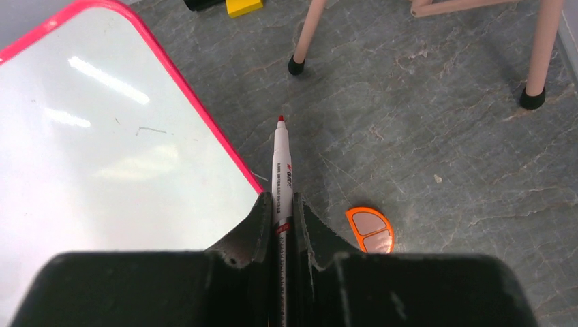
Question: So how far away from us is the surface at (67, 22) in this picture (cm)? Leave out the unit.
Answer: 17.5

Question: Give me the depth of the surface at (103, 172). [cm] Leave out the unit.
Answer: 23.3

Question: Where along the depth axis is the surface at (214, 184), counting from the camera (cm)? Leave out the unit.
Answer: 24.8

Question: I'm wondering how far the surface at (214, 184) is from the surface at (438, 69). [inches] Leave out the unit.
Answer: 11.2

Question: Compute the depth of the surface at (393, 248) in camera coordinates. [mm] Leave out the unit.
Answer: 331

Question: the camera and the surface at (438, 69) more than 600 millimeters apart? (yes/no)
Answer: no

